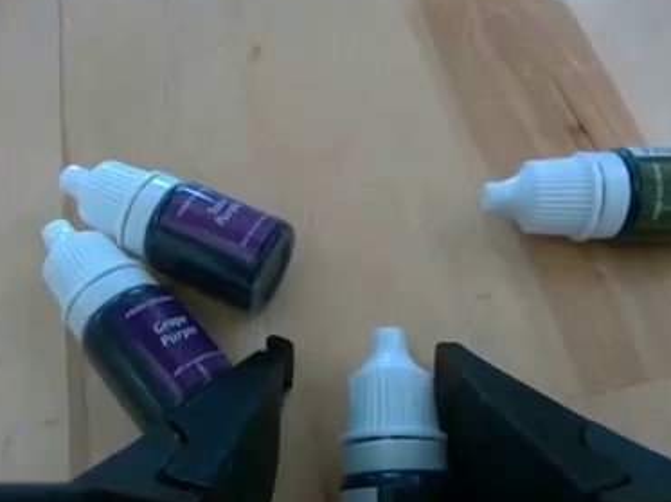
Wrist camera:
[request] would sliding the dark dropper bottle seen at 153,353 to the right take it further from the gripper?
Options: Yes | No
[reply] No
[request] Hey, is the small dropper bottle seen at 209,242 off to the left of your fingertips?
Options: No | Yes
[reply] Yes
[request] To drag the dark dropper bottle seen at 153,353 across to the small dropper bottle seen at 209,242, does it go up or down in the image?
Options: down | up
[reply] up
